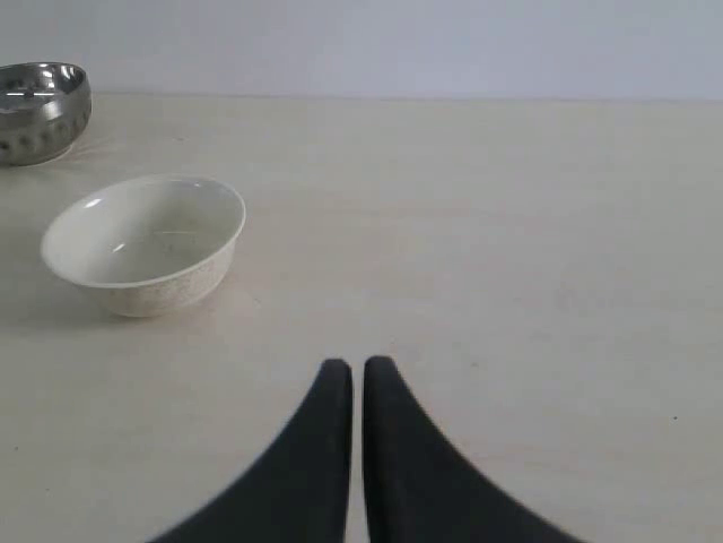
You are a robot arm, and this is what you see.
- the white bowl near (x=145, y=242) width across (metres): 0.116
- more distant of the white bowl near (x=145, y=242) / the smaller dimpled steel bowl near (x=42, y=111): smaller dimpled steel bowl
